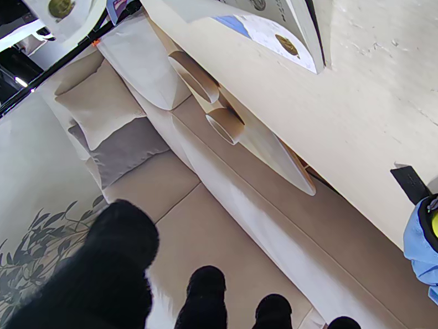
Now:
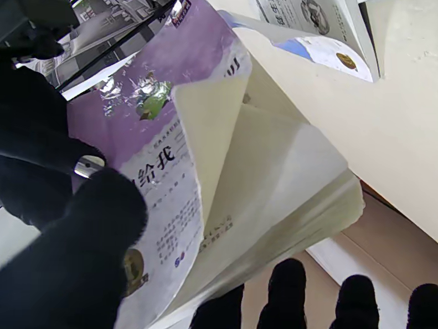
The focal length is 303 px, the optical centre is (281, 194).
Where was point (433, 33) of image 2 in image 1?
[384, 22]
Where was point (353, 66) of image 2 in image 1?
[295, 52]
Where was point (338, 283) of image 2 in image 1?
[285, 277]
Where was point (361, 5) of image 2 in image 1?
out of view
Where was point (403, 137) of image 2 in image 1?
[351, 133]
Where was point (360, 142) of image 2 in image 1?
[308, 131]
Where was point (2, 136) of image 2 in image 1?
out of view
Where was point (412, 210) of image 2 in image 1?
[360, 204]
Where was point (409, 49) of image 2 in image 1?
[357, 37]
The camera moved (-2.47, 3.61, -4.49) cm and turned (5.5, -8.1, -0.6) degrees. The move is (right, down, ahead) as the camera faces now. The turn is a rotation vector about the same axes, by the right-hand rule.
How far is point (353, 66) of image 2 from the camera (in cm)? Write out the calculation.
Same point in image 1: (295, 52)
Lens distortion: small
Corrected for the turn = (295, 52) rotated by (-5.5, 8.1, 0.6) degrees = (338, 84)
Disparity in y = 84 − 66 = 18 px
Pixels from centre = 84 − 194 = -110 px
Depth = (focal length × move down − pixels from centre × move ahead) ÷ disparity = (303 × 3.61 − (-110) × (-4.49)) ÷ 18 = (1093.83 − 493.9) ÷ 18 = 599.93 ÷ 18 = 33.3 cm
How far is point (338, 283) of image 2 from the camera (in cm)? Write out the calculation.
Same point in image 1: (285, 277)
Lens distortion: small
Corrected for the turn = (285, 277) rotated by (-5.5, 8.1, 0.6) degrees = (328, 311)
Disparity in y = 311 − 283 = 28 px
Pixels from centre = 311 − 194 = 117 px
Depth = (focal length × move down − pixels from centre × move ahead) ÷ disparity = (303 × 3.61 − 117 × (-4.49)) ÷ 28 = (1093.83 − (-525.33)) ÷ 28 = 1619.16 ÷ 28 = 57.8 cm
